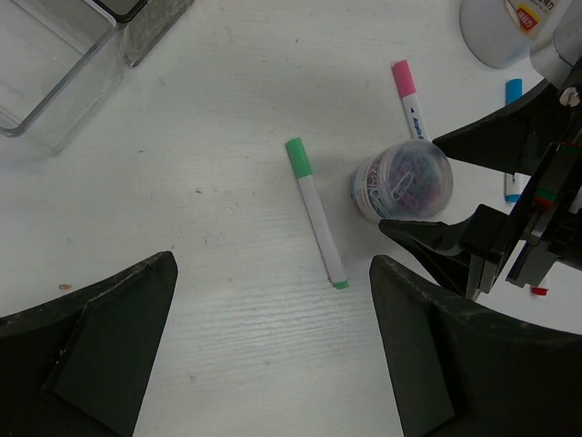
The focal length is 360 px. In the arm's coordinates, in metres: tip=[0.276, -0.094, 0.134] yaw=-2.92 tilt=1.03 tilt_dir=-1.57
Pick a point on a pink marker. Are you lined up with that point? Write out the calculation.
Pink marker: at (401, 70)
Going straight down, the gripper lands at: (223, 261)
Error right in the image ≈ 0.149 m
Error up in the image ≈ 0.163 m
Image right, in the arm's axes = (cos(yaw), sin(yaw)) = (cos(-2.92), sin(-2.92)) = (-0.976, -0.220)
Image up, in the arm's axes = (-sin(yaw), cos(yaw)) = (0.220, -0.976)
Move = error right * image right + error up * image up = 0.149 * (-0.976, -0.220) + 0.163 * (0.220, -0.976) = (-0.110, -0.192) m
Goal = tip + move = (0.276, -0.094) + (-0.110, -0.192) = (0.166, -0.286) m
Distance to move = sqrt((-0.110)^2 + (-0.192)^2) = 0.221 m
Lined up (within 0.02 m)? 0.221 >= 0.02, so no
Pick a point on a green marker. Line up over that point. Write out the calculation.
Green marker: at (300, 161)
Going straight down, the gripper lands at: (223, 261)
Error right in the image ≈ 0.056 m
Error up in the image ≈ 0.076 m
Image right, in the arm's axes = (cos(yaw), sin(yaw)) = (cos(-2.92), sin(-2.92)) = (-0.976, -0.220)
Image up, in the arm's axes = (-sin(yaw), cos(yaw)) = (0.220, -0.976)
Move = error right * image right + error up * image up = 0.056 * (-0.976, -0.220) + 0.076 * (0.220, -0.976) = (-0.038, -0.086) m
Goal = tip + move = (0.276, -0.094) + (-0.038, -0.086) = (0.238, -0.180) m
Distance to move = sqrt((-0.038)^2 + (-0.086)^2) = 0.094 m
Lined up before the move (within 0.02 m)? 0.094 >= 0.02, so no
